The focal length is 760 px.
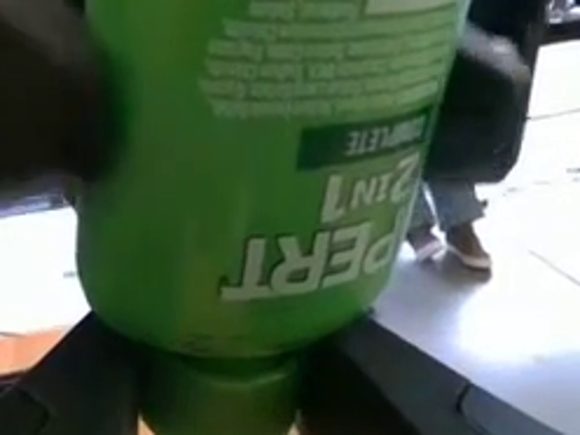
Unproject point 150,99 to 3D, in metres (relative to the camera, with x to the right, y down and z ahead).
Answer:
(-0.013, -0.011, 0.070)

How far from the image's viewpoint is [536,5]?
0.18 m

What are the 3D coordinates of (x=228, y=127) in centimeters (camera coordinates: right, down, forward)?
(-0.6, -0.8, 7.0)

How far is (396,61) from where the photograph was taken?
7.3cm

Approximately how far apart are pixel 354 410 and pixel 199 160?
0.03 meters

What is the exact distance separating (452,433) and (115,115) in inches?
1.65

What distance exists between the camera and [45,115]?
7.7 cm

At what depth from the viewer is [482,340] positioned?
2.34 m

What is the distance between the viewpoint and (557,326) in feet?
7.84

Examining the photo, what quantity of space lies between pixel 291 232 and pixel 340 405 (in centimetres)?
2.1

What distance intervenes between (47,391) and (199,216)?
0.02 meters

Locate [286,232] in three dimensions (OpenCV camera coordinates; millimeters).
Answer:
(-1, 1, 76)

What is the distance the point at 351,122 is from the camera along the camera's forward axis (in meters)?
0.07

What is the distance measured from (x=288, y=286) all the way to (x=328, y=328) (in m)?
0.01

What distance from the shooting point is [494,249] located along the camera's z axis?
2.91 metres

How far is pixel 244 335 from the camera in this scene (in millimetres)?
82

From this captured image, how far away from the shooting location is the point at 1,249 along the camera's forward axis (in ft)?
10.64

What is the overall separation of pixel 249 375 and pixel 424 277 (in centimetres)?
271.3
